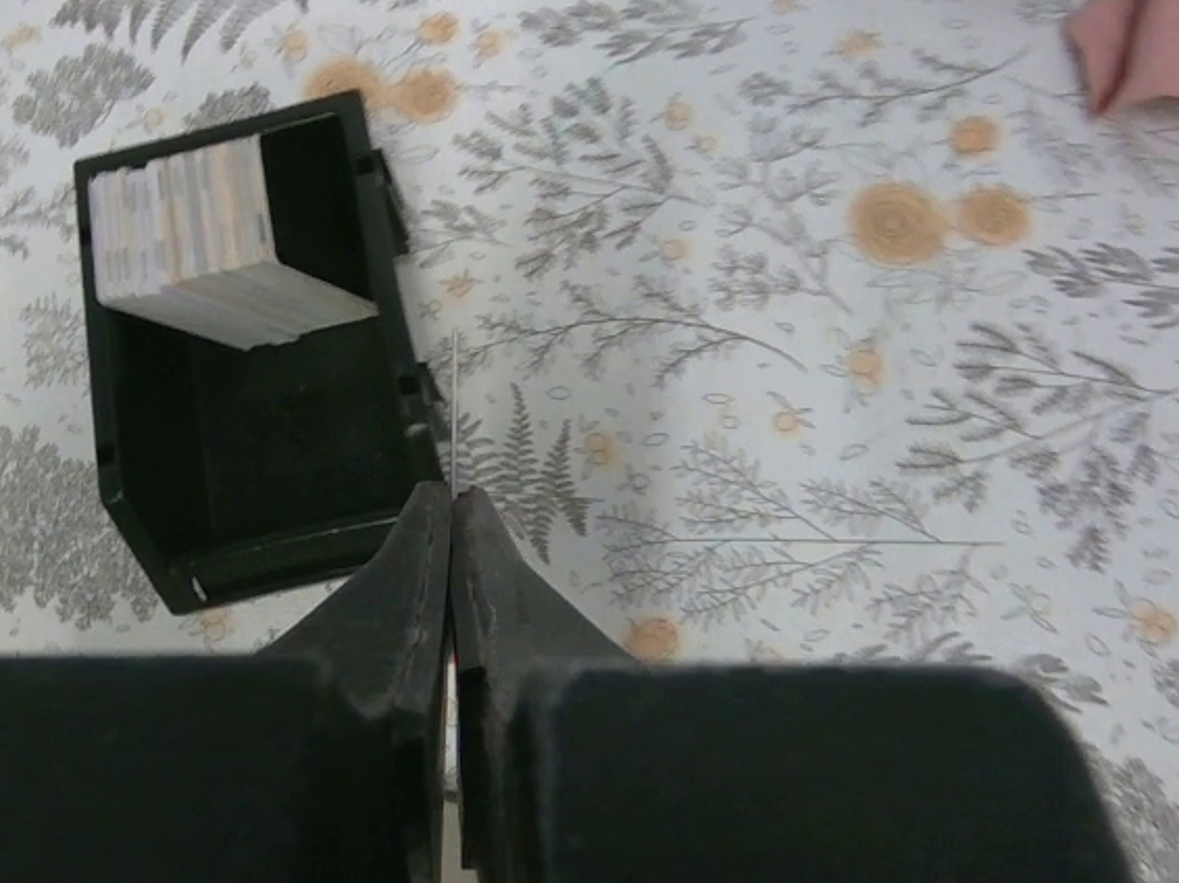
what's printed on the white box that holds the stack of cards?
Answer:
the box is actually black
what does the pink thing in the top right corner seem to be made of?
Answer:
it looks like it's made of soft fabric.
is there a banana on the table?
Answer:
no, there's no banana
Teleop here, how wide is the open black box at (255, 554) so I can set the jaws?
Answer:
Around 11.9 cm
